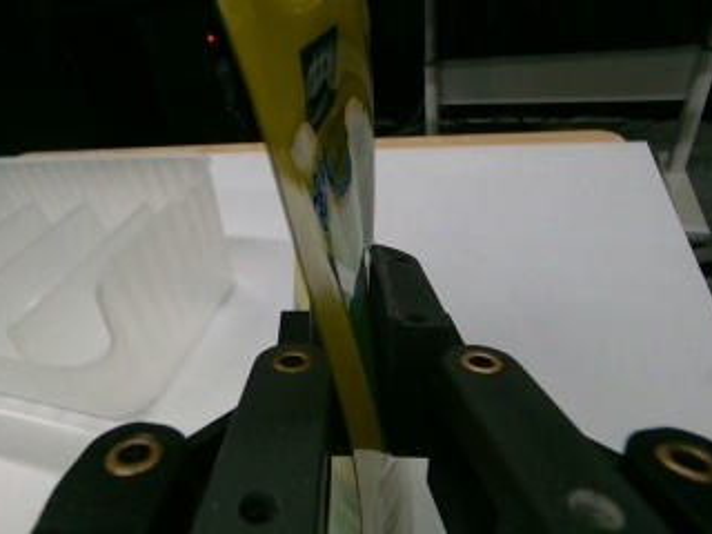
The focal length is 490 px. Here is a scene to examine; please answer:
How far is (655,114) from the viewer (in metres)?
1.856

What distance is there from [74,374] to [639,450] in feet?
0.749

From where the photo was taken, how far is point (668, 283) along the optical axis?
0.285 m

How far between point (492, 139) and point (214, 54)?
54.61 inches

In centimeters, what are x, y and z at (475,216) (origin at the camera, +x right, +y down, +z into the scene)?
(8.6, -3.7, 36.2)

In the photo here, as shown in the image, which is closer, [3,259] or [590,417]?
[590,417]

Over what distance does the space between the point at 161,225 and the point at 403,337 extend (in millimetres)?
191

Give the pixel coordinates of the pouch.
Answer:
(325, 190)

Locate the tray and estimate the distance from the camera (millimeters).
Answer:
(56, 290), 248 millimeters

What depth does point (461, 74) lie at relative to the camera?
161.5cm

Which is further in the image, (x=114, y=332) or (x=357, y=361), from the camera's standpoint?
(x=114, y=332)

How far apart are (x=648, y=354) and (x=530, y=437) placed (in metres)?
0.228

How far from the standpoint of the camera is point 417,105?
187.0 centimetres

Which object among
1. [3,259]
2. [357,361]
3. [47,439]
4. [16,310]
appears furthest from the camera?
[3,259]

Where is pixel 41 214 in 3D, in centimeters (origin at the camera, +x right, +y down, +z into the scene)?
(-23.4, -3.9, 34.0)

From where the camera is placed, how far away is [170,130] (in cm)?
171.0

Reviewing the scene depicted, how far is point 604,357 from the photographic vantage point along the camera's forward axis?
0.251 m

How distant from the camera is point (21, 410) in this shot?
0.862ft

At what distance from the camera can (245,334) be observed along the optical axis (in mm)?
291
